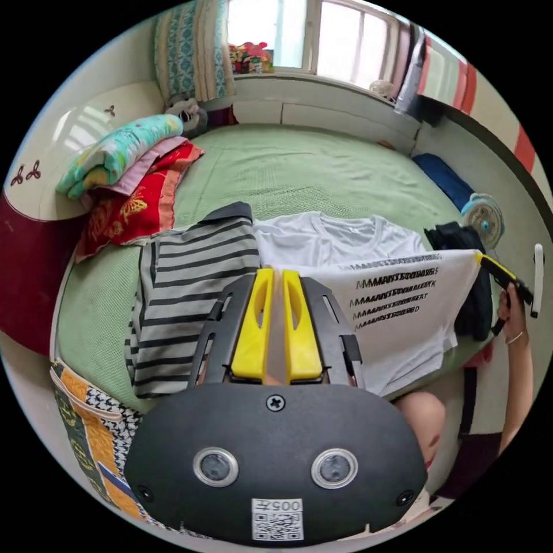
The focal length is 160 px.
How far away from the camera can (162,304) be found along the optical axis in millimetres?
288

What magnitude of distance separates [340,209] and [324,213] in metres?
0.074

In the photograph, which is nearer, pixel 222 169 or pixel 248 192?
pixel 248 192

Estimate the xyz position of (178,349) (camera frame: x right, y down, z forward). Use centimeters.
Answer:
(-20.4, 14.2, 27.6)

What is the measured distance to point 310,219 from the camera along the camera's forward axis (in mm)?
489

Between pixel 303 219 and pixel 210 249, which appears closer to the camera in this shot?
pixel 210 249

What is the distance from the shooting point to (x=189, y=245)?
38.1cm

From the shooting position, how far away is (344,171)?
27.96 inches

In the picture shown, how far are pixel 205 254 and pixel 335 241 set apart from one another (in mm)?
363

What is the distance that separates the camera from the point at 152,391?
237 mm

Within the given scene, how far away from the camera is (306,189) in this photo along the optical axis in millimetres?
575

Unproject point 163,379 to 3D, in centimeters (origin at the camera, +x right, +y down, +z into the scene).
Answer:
(-24.8, 21.3, 25.5)

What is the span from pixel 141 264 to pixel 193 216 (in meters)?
0.257

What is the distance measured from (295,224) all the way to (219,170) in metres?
0.525

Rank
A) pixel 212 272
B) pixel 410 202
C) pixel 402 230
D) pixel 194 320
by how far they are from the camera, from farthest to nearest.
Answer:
pixel 410 202 > pixel 402 230 > pixel 212 272 > pixel 194 320

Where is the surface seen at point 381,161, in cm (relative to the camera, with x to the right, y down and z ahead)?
(79.0, -90.9, 89.1)

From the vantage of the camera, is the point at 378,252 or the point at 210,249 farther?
the point at 378,252

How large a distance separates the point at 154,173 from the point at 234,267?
2.003ft

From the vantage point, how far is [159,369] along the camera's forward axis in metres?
0.253

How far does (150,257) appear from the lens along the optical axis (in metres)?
0.351

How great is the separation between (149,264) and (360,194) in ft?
2.647

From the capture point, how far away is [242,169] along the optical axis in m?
0.653

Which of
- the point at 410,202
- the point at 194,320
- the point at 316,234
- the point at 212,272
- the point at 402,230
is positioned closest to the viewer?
the point at 194,320
